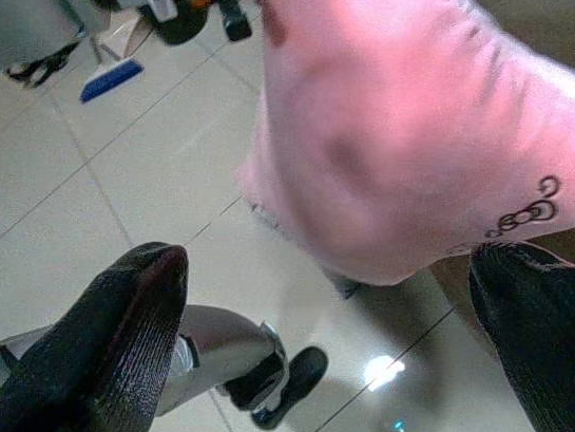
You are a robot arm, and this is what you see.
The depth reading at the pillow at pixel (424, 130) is 259 millimeters.
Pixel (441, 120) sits 255 millimeters from the camera.
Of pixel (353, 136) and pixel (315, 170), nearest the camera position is pixel (353, 136).
